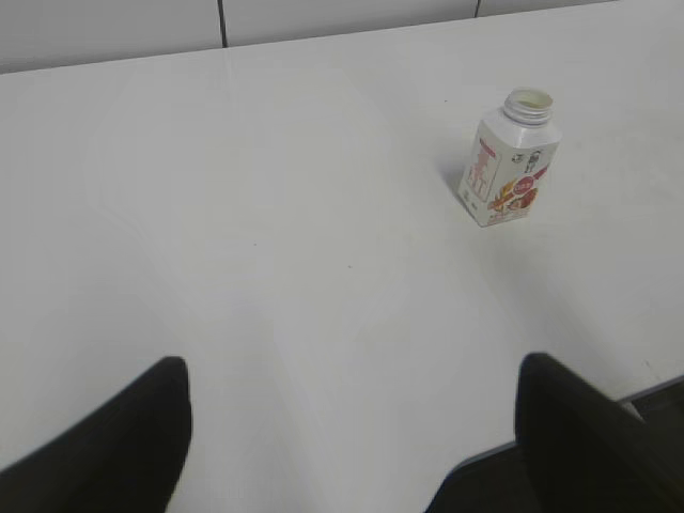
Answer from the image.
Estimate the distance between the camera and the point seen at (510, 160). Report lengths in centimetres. Somewhere near 35.9 cm.
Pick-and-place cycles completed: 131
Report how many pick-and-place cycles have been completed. 131 cycles
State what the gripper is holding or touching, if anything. The gripper isn't holding anything.
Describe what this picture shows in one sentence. A small, open white bottle with pink and orange printing stands on a white tabletop, with dark gripper fingers at the bottom edge of the view.
